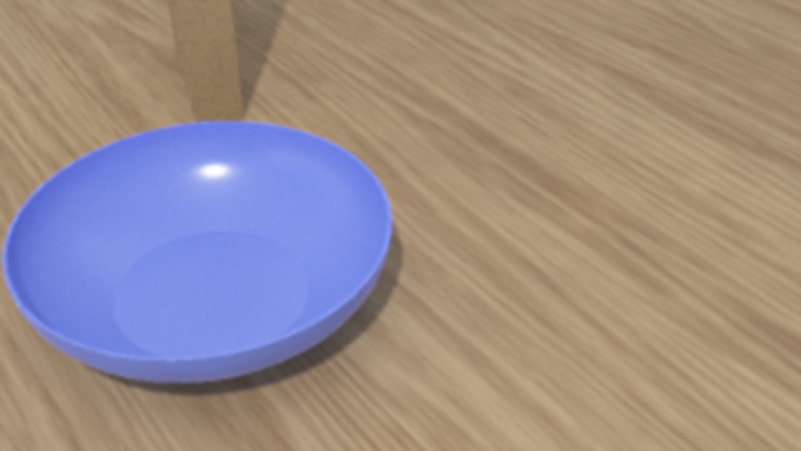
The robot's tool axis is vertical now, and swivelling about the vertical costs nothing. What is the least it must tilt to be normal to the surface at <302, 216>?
33 deg

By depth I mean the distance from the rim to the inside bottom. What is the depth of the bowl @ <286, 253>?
4.2 cm

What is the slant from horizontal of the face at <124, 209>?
38 deg

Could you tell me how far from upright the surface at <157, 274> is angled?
90 deg

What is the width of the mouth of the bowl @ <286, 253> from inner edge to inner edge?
17.4 cm

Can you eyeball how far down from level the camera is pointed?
38 deg

